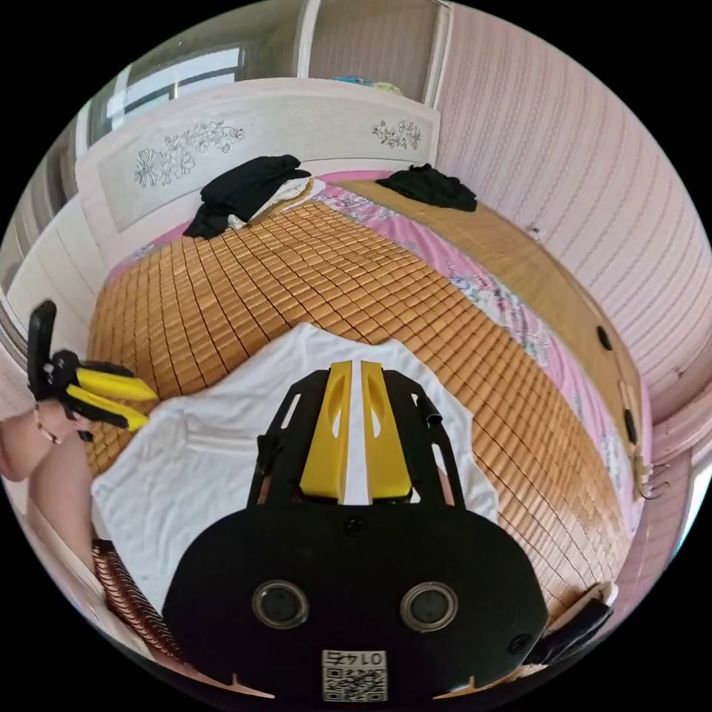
The camera sees point (321, 314) at a depth of 37.7 centimeters.
The camera sees point (515, 397) at a depth of 34.4 centimeters.
The camera sees point (481, 202) at a depth of 103.7 centimeters.
